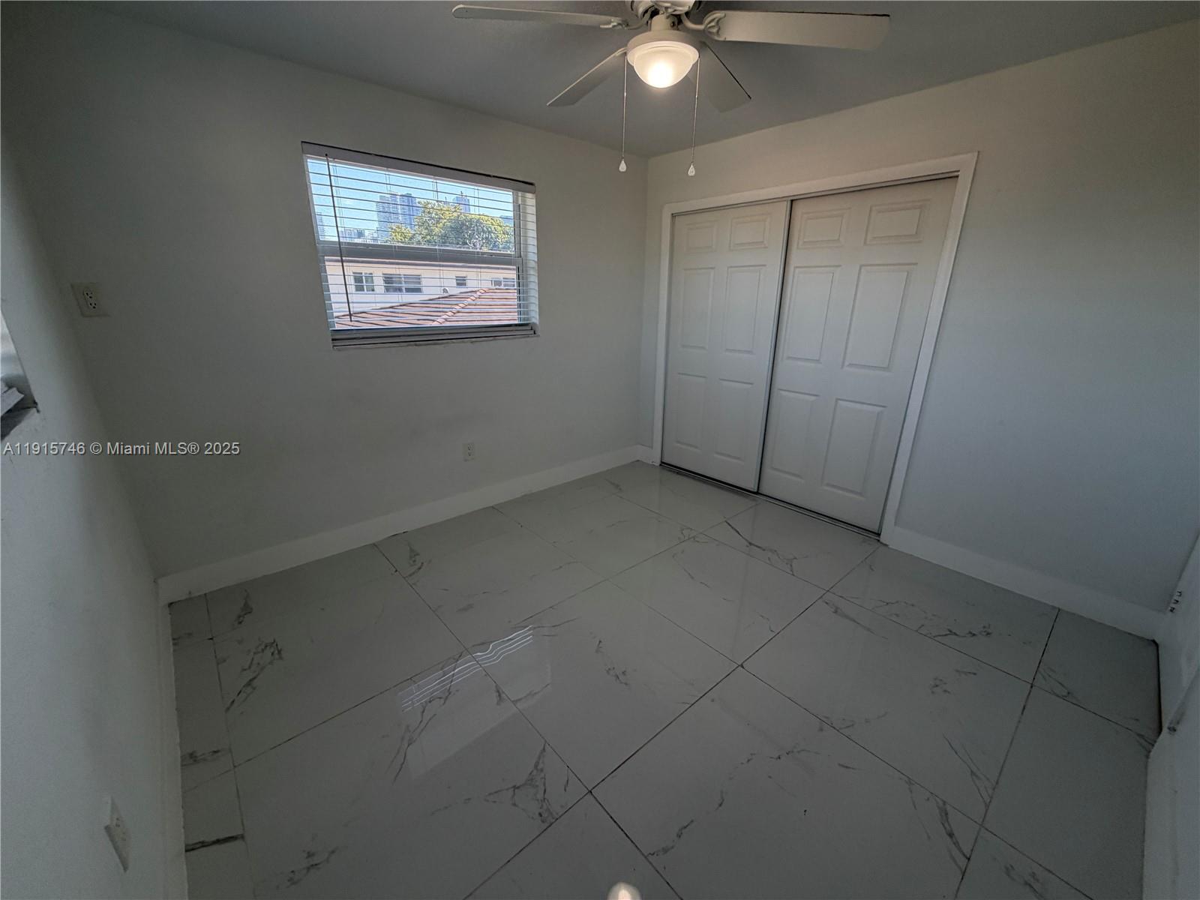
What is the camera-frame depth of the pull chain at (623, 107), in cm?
160.3
